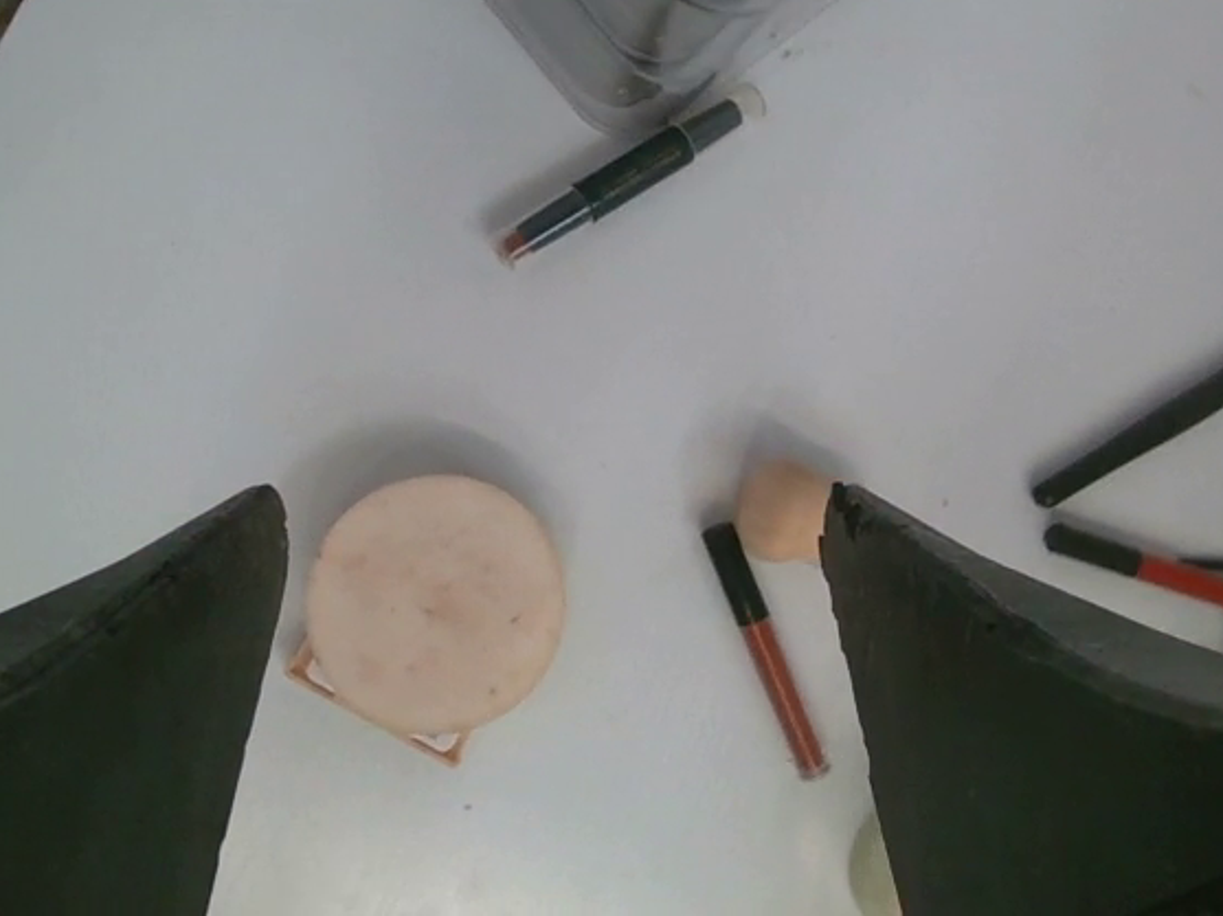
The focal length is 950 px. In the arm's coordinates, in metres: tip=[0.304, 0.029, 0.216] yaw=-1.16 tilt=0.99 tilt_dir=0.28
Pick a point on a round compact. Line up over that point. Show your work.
Round compact: at (438, 574)
Where the gripper would land: (455, 496)
Offset right in the image: about -0.006 m
Offset up in the image: about -0.027 m
Image right, in the arm's axes = (cos(yaw), sin(yaw)) = (cos(-1.16), sin(-1.16)) = (0.399, -0.917)
Image up, in the arm's axes = (-sin(yaw), cos(yaw)) = (0.917, 0.399)
Move = offset right * image right + offset up * image up = -0.006 * (0.399, -0.917) + (-0.027) * (0.917, 0.399) = (-0.027, -0.005) m
Goal = tip + move = (0.304, 0.029) + (-0.027, -0.005) = (0.277, 0.024) m
Length of the move = sqrt((-0.027)^2 + (-0.005)^2) = 0.027 m
Lined up before the move (within 0.02 m)? 0.027 >= 0.02, so no
